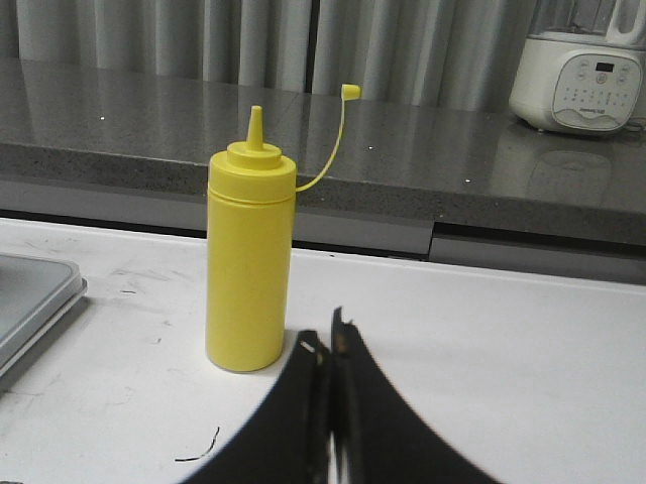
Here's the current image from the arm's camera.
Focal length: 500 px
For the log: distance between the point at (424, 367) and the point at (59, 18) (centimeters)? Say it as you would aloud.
one hundred fifteen centimetres

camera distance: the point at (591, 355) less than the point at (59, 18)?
yes

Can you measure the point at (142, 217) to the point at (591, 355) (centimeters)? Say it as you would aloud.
fifty-one centimetres

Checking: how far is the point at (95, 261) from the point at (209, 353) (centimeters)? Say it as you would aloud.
twenty-one centimetres

